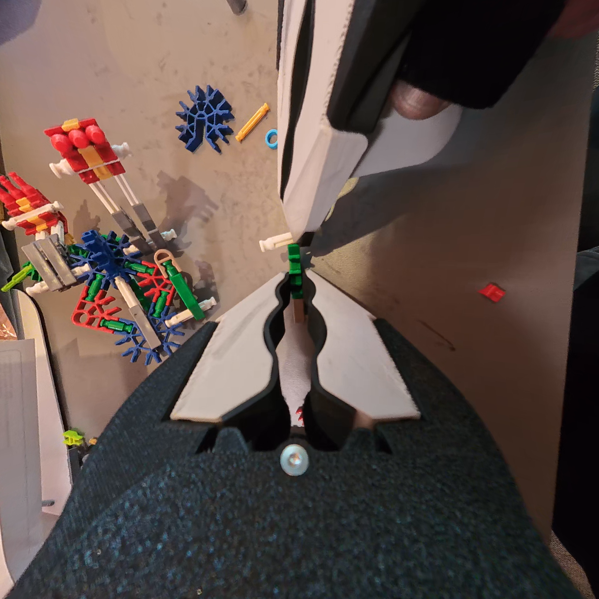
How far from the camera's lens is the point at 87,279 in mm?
154

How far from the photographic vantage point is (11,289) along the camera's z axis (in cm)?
22.6

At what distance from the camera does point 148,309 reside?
169mm

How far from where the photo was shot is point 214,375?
0.243 feet

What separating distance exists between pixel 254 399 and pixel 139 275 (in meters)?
0.14

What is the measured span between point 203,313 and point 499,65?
168 millimetres

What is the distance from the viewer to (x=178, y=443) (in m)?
0.06

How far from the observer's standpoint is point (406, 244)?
13.5 centimetres

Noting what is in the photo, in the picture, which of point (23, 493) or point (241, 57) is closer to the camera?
point (241, 57)

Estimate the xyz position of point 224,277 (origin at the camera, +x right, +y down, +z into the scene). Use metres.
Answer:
(-0.050, -0.015, 0.169)

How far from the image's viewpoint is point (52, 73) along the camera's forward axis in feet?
0.61

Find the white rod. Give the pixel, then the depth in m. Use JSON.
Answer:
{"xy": [275, 241], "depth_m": 0.133}

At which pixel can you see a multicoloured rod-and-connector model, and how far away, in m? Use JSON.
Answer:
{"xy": [123, 268], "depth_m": 0.157}

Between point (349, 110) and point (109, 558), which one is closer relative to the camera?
point (109, 558)

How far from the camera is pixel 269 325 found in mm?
93

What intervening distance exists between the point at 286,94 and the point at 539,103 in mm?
114

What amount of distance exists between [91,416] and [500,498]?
0.956 ft

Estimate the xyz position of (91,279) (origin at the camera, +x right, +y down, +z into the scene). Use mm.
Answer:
(-125, -12, 151)

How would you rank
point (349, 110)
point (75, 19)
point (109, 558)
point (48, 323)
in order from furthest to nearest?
point (48, 323), point (75, 19), point (349, 110), point (109, 558)
